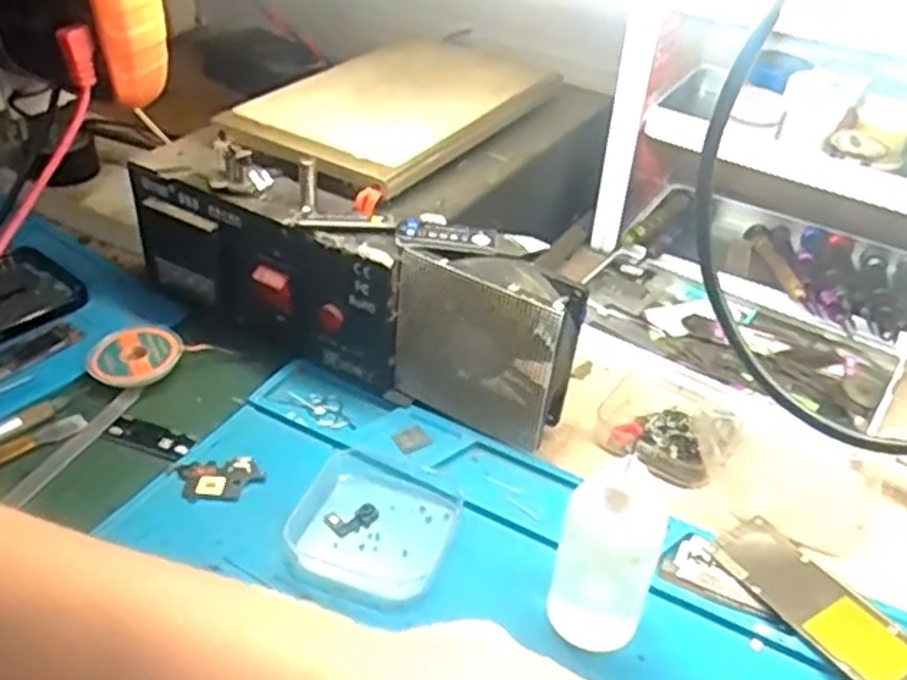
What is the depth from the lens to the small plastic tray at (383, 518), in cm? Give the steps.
Edges: (299, 500), (440, 562)
Real span parallel to the image plane: about 6.5 cm
Apparent span = sqrt((440 - 299)^2 + (562 - 500)^2) = 154 px
Focal length: about 840 px
Depth = focal length * real span / apparent span = 840 * 6.5 / 154 = 35.5 cm
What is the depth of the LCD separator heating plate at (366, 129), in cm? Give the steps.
Edges: (214, 122), (560, 78)
Real span parallel to the image plane: about 20.0 cm
Apparent span = sqrt((560 - 214)^2 + (122 - 78)^2) = 349 px
Depth = focal length * real span / apparent span = 840 * 20.0 / 349 = 48.1 cm
